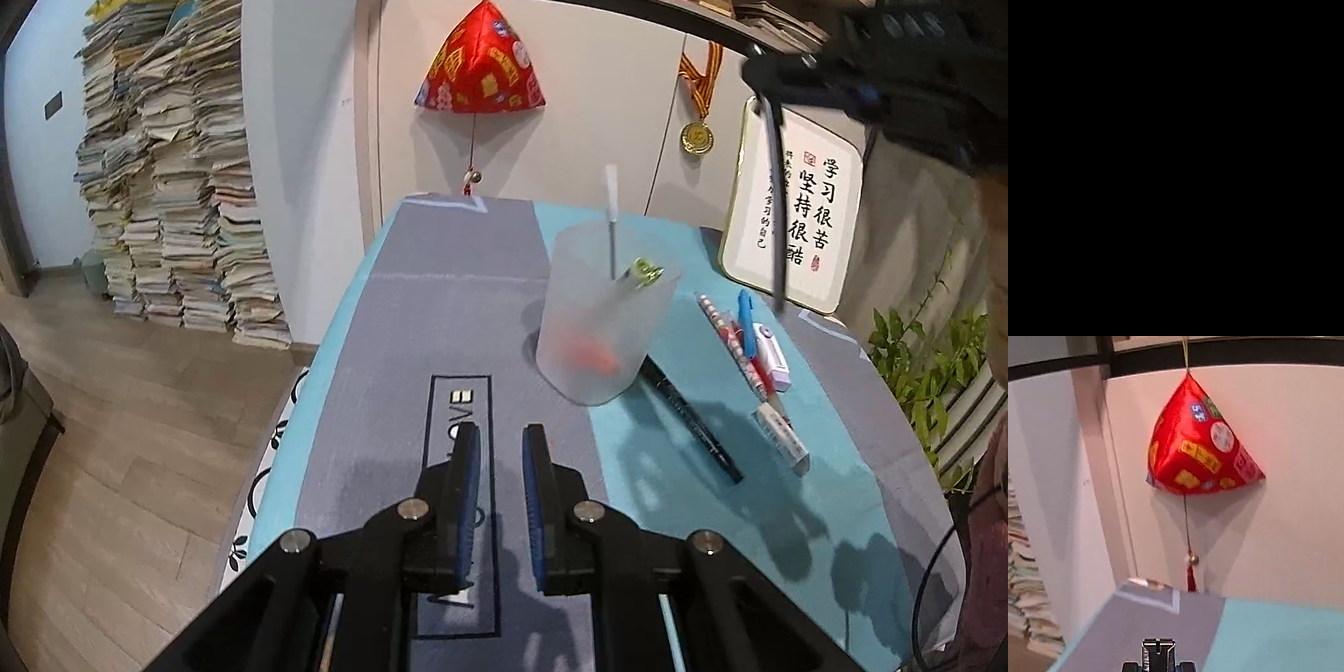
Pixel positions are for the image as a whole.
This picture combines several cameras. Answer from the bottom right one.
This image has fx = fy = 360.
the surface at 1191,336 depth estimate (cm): 58.1
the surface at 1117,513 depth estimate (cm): 74.9
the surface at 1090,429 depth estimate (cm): 66.0
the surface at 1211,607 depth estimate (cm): 46.8
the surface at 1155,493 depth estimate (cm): 70.6
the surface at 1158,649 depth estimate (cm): 11.5
